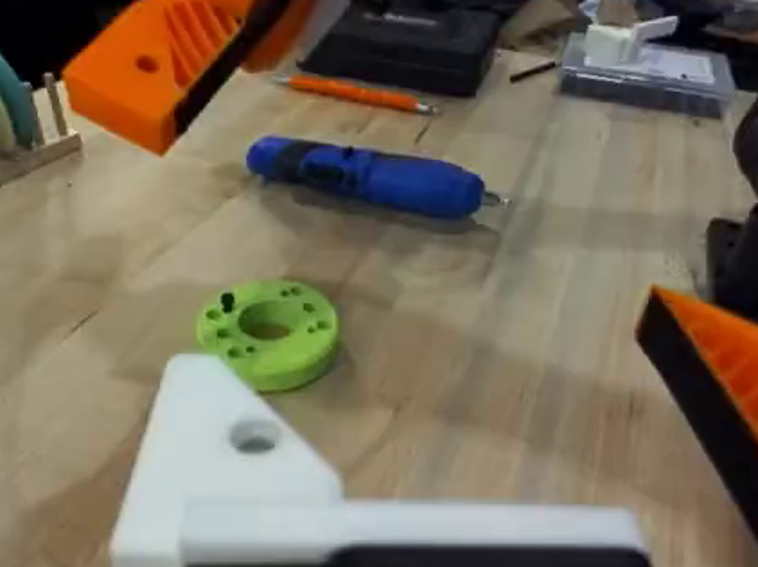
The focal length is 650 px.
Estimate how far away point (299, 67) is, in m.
0.828
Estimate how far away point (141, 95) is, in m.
0.216
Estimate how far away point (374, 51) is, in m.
0.779
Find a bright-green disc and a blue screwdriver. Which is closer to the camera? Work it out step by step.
Bright-green disc: at (268, 322), depth ≈ 42.5 cm
Blue screwdriver: at (421, 185), depth ≈ 52.7 cm
Comparison: 42.5 < 52.7
Answer: bright-green disc
